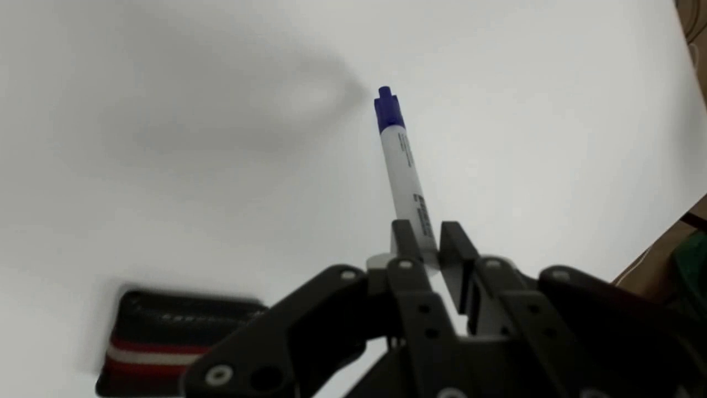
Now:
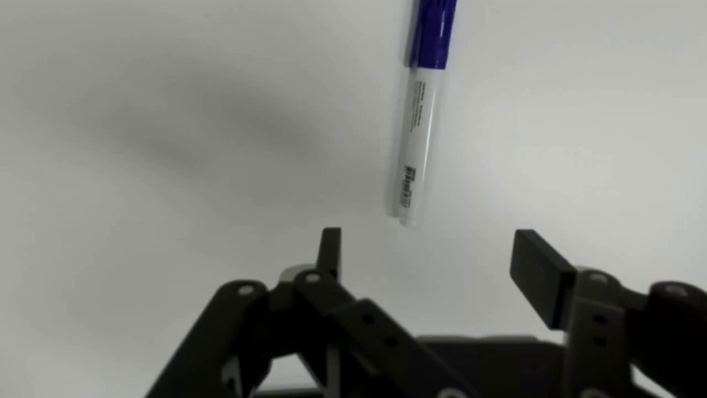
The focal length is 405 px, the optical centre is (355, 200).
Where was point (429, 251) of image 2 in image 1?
[345, 180]
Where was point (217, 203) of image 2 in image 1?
[152, 90]
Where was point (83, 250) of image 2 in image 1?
[5, 107]
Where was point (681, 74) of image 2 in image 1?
[572, 67]
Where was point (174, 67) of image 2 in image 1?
out of view
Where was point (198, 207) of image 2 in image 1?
[132, 89]
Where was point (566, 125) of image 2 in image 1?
[476, 88]
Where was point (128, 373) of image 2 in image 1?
[35, 246]
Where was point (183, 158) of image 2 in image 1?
[124, 37]
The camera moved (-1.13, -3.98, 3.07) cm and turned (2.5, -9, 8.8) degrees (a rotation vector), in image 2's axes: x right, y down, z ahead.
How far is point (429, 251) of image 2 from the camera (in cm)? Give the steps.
Match in image 1: (345, 180)
Lens distortion: small
Without the rotation = (345, 180) rotated by (-2.5, 9, -8.8) degrees = (407, 194)
Parallax in y = 194 - 251 = -57 px
Pixels from centre = 194 - 200 = -6 px
Depth = (focal length * move down - pixels from centre * move ahead) / parallax = (405 * (-3.98) - (-6) * 3.07) / (-57) = (-1611.9 - (-18.42)) / (-57) = -1593.48 / (-57) = 28.0 cm
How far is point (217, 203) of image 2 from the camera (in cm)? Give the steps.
Match in image 1: (152, 90)
Lens distortion: small
Without the rotation = (152, 90) rotated by (-2.5, 9, -8.8) degrees = (216, 140)
Parallax in y = 140 - 203 = -63 px
Pixels from centre = 140 - 200 = -60 px
Depth = (focal length * move down - pixels from centre * move ahead) / parallax = (405 * (-3.98) - (-60) * 3.07) / (-63) = (-1611.9 - (-184.2)) / (-63) = -1427.7 / (-63) = 22.7 cm
